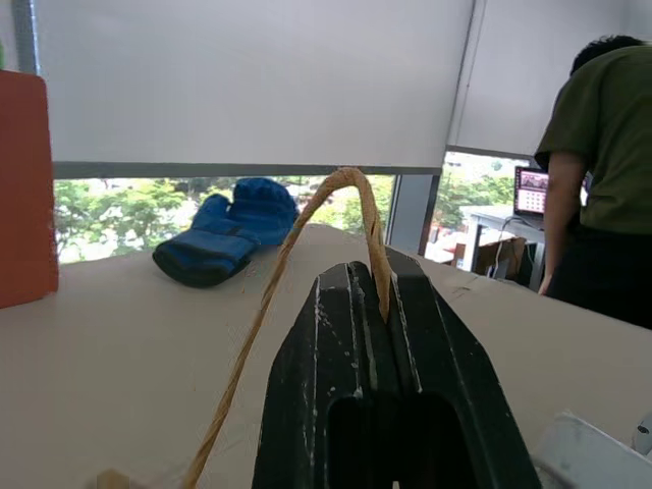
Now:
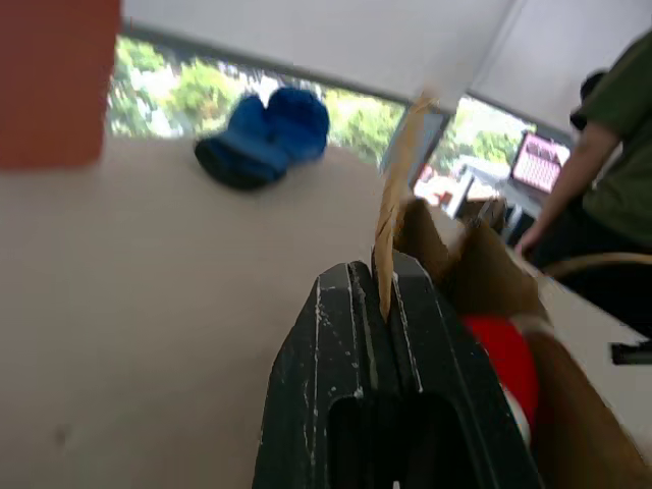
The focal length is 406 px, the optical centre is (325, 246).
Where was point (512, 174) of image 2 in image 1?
[517, 211]
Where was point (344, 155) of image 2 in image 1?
[325, 229]
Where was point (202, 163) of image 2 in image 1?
[162, 269]
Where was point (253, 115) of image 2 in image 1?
[214, 212]
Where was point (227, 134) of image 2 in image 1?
[186, 235]
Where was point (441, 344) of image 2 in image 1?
on the gripper
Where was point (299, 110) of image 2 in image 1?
[263, 201]
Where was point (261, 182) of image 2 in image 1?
[224, 275]
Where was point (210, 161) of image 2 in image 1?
[170, 265]
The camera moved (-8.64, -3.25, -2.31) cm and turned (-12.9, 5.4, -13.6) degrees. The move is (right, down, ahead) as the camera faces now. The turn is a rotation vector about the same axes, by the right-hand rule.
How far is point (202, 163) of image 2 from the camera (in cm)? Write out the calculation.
Same point in image 1: (162, 269)
Lens distortion: small
Corrected for the turn = (162, 269) rotated by (12.9, -5.4, 13.6) degrees = (122, 130)
Shift in x = 122 - 202 = -80 px
Pixels from centre = 122 - 325 = -203 px
Depth = (focal length × move right - pixels from centre × move ahead) / shift = (406 × (-8.64) - (-203) × (-2.31)) / (-80) = (-3507.84 - 468.93) / (-80) = -3976.77 / (-80) = 49.7 cm
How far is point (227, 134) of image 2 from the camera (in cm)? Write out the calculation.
Same point in image 1: (186, 235)
Lens distortion: small
Corrected for the turn = (186, 235) rotated by (12.9, -5.4, 13.6) degrees = (153, 99)
Shift in x = 153 - 227 = -74 px
Pixels from centre = 153 - 325 = -172 px
Depth = (focal length × move right - pixels from centre × move ahead) / shift = (406 × (-8.64) - (-172) × (-2.31)) / (-74) = (-3507.84 - 397.32) / (-74) = -3905.16 / (-74) = 52.8 cm
